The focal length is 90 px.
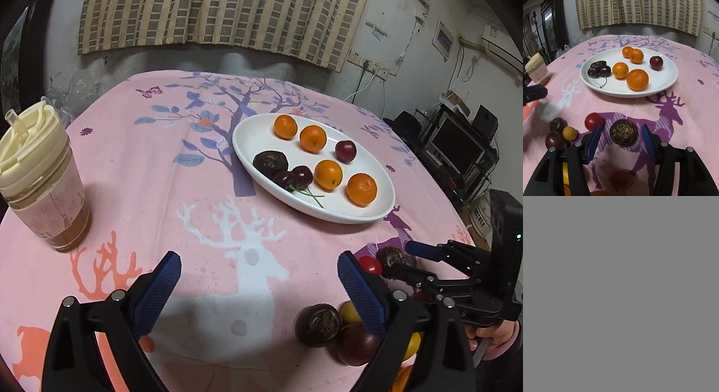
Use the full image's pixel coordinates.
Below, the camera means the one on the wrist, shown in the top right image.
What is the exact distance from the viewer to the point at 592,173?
0.324 ft

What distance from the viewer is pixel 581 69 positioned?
21.7 cm

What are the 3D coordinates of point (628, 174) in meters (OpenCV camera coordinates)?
(0.008, 0.091, 0.083)

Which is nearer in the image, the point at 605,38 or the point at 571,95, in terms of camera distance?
the point at 571,95

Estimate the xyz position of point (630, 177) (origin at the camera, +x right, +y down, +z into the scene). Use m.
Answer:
(0.011, 0.094, 0.080)

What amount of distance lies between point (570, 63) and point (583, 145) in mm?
367

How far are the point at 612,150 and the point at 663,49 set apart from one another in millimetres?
438

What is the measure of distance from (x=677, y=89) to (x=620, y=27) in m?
1.060

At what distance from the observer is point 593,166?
10.6 centimetres

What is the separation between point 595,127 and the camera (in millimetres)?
106

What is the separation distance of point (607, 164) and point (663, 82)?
202 millimetres

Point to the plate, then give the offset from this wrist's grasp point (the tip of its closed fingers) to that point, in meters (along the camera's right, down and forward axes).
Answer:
(670, 84), offset (0.091, -0.070, 0.027)

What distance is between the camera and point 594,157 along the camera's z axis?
117mm

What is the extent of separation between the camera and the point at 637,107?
16.6 centimetres

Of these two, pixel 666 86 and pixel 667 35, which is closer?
pixel 666 86

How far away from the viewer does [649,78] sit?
0.217 meters

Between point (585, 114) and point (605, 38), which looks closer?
point (585, 114)

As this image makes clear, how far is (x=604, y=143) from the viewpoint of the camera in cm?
13.2

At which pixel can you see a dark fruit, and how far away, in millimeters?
(623, 134), 120 millimeters
